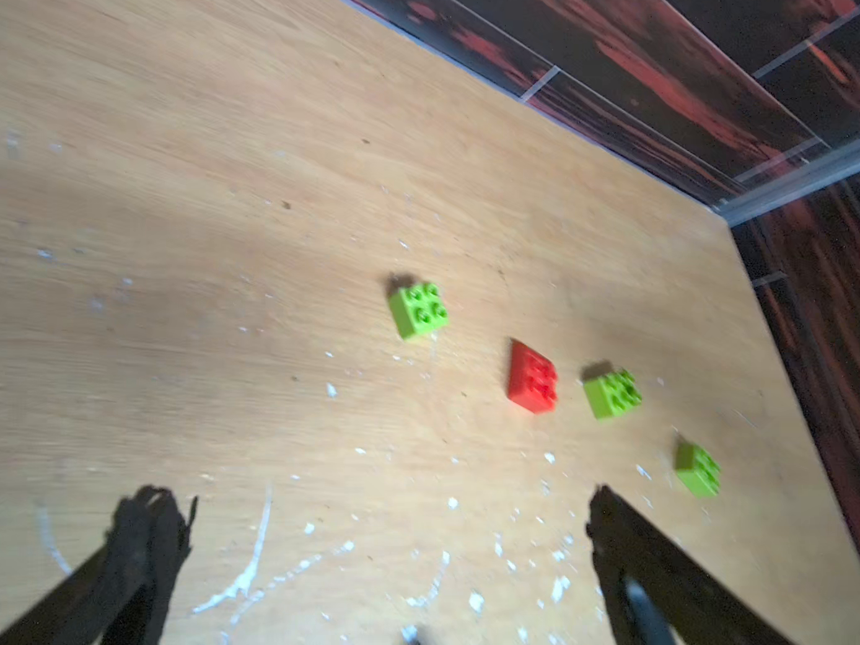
The physical width of the red plastic brick located at 531,372 comes out to 4.0cm.
The lime green lego brick located at 416,305 has a width of 3.6cm.
The red plastic brick located at 531,372 sits 33.7cm from the camera.
